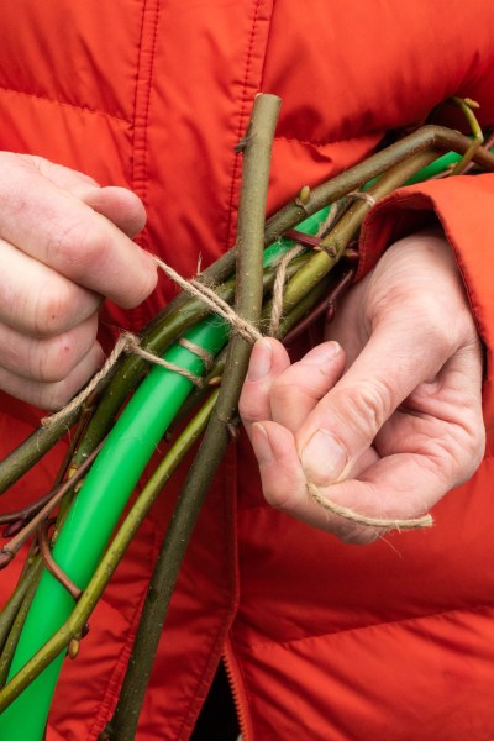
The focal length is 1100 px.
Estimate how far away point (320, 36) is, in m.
0.360
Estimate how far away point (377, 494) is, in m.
0.298
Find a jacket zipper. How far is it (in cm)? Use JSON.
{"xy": [237, 692], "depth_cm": 42.2}
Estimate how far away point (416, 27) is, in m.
0.369
